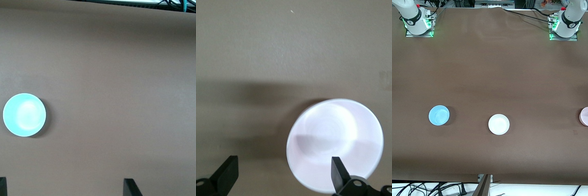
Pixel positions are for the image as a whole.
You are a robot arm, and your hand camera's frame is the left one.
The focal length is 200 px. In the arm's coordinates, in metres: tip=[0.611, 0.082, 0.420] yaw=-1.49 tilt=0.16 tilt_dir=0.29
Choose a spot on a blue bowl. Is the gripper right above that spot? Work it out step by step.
Blue bowl: pixel (24, 115)
Spot straight below the gripper: (80, 137)
Error right in the picture ≈ -0.162 m
Error up in the picture ≈ 0.066 m
Picture right, in the arm's axes = (cos(yaw), sin(yaw)) = (cos(-1.49), sin(-1.49)) = (0.081, -0.997)
Picture up, in the arm's axes = (-sin(yaw), cos(yaw)) = (0.997, 0.081)
Move = error right * picture right + error up * picture up = -0.162 * (0.081, -0.997) + 0.066 * (0.997, 0.081) = (0.053, 0.167) m
Goal = tip + move = (0.611, 0.082) + (0.053, 0.167) = (0.664, 0.249) m
Distance to move = sqrt(0.053^2 + 0.167^2) = 0.175 m
Lined up (within 0.02 m)? 0.175 >= 0.02, so no
